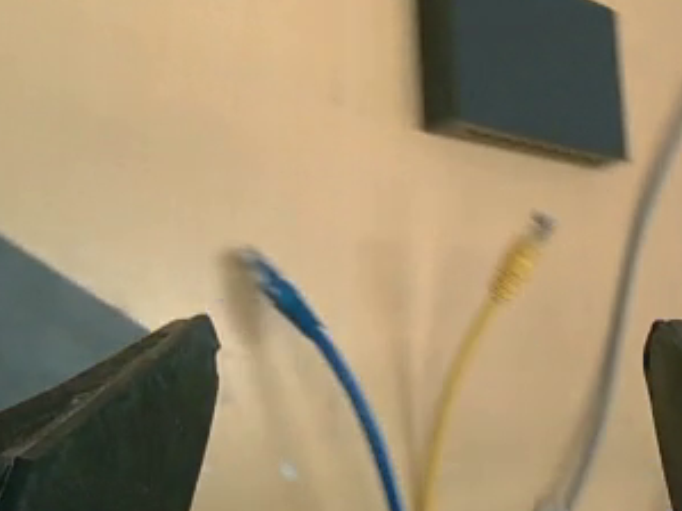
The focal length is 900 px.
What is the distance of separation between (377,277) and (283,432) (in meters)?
0.087

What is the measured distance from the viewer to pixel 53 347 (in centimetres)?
29.6

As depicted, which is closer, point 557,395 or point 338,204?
point 338,204

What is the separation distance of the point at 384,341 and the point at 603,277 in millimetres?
191

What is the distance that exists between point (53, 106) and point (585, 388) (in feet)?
1.089

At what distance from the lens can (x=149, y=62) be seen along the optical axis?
1.178ft

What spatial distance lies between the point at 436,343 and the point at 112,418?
0.338m

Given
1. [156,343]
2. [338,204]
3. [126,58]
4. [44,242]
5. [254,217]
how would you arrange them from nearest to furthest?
[156,343] → [44,242] → [126,58] → [254,217] → [338,204]

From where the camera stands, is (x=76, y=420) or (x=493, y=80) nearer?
(x=76, y=420)

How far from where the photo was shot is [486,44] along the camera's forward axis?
456 millimetres

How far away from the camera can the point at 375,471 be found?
40.4cm

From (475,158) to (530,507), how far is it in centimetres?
18.9

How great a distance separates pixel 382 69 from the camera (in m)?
0.440

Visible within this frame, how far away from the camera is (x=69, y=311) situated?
0.301 m

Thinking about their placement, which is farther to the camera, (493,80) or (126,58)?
(493,80)

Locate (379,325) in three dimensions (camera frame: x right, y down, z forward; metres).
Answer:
(0.019, 0.032, 0.418)

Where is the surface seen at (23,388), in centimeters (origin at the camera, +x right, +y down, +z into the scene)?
(-9.6, 4.1, 28.9)

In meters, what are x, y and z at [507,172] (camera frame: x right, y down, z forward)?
(0.094, -0.047, 0.494)

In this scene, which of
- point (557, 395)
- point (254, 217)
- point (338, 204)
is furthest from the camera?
point (557, 395)

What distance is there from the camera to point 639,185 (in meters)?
0.582

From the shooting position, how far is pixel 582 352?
0.517 meters

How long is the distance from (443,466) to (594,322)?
0.153 metres

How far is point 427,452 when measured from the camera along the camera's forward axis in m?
0.427
